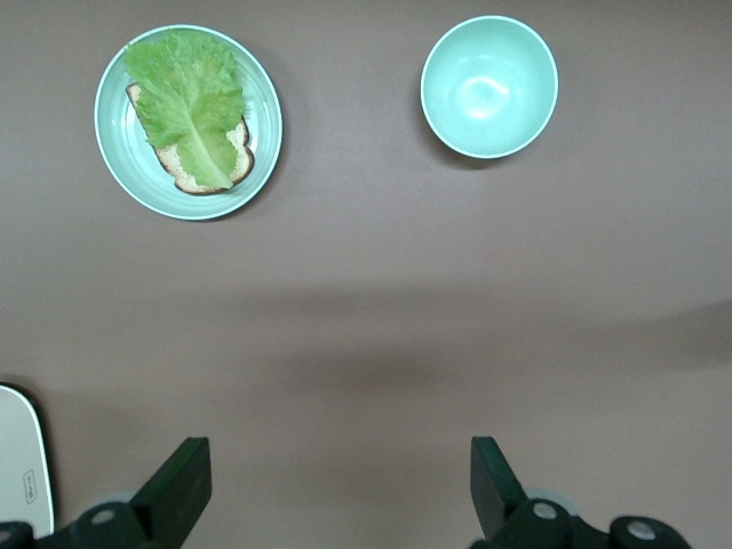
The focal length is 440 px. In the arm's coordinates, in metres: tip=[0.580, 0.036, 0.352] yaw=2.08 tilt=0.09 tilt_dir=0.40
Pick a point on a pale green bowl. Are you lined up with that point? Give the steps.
Pale green bowl: pixel (490, 87)
Going straight down, the gripper lands at: (363, 277)
Offset right in the image ≈ 0.140 m
Offset up in the image ≈ 0.205 m
Image right, in the arm's axes = (cos(yaw), sin(yaw)) = (cos(2.08), sin(2.08)) = (-0.487, 0.873)
Image up, in the arm's axes = (-sin(yaw), cos(yaw)) = (-0.873, -0.487)
Move = offset right × image right + offset up × image up = 0.140 × (-0.487, 0.873) + 0.205 × (-0.873, -0.487) = (-0.247, 0.022) m
Goal = tip + move = (0.580, 0.036) + (-0.247, 0.022) = (0.333, 0.058) m
Length of the move = √((-0.247)² + 0.022²) = 0.248 m
Lined up (within 0.02 m)? 0.248 ≥ 0.02, so no
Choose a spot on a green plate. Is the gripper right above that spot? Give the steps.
Green plate: pixel (114, 172)
Going straight down, the gripper lands at: (363, 277)
Offset right in the image ≈ -0.266 m
Offset up in the image ≈ 0.124 m
Image right, in the arm's axes = (cos(yaw), sin(yaw)) = (cos(2.08), sin(2.08)) = (-0.487, 0.873)
Image up, in the arm's axes = (-sin(yaw), cos(yaw)) = (-0.873, -0.487)
Move = offset right × image right + offset up × image up = -0.266 × (-0.487, 0.873) + 0.124 × (-0.873, -0.487) = (0.021, -0.293) m
Goal = tip + move = (0.580, 0.036) + (0.021, -0.293) = (0.601, -0.257) m
Length of the move = √(0.021² + (-0.293)²) = 0.294 m
Lined up (within 0.02 m)? 0.294 ≥ 0.02, so no
